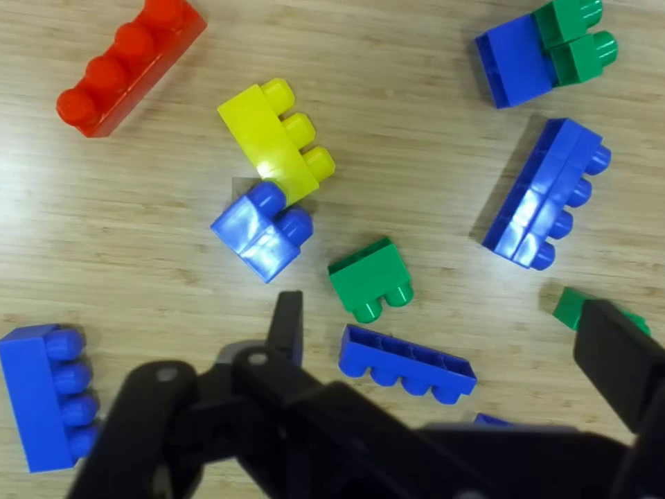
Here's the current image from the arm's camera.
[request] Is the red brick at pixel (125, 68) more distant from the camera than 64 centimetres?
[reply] No.
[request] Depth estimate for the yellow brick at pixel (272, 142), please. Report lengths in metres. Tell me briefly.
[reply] The yellow brick at pixel (272, 142) appears at a camera distance of 0.40 metres.
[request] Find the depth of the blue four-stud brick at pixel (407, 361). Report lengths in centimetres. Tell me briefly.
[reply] The camera is separated from the blue four-stud brick at pixel (407, 361) by 45 centimetres.
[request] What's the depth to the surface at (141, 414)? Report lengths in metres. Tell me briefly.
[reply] The surface at (141, 414) lies at roughly 0.10 metres from the camera.
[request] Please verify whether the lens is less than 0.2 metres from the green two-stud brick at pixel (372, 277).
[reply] No.
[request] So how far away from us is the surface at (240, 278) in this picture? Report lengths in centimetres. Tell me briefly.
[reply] From the viewpoint of this photo, the surface at (240, 278) is 47 centimetres away.
